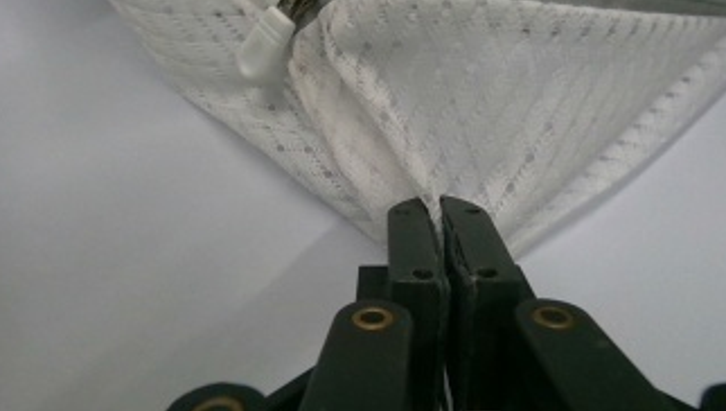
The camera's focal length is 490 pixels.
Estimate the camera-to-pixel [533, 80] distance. I'd say 124 millimeters.
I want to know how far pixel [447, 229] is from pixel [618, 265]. Estimated: 54 millimeters.
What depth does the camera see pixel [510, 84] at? I'd say 123 millimeters.
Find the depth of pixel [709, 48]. It's roughly 141 millimeters from the lens.
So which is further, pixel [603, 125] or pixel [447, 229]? Pixel [603, 125] is further.
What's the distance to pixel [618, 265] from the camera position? Close to 114 millimeters.
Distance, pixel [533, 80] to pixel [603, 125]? Just about 21 millimeters.
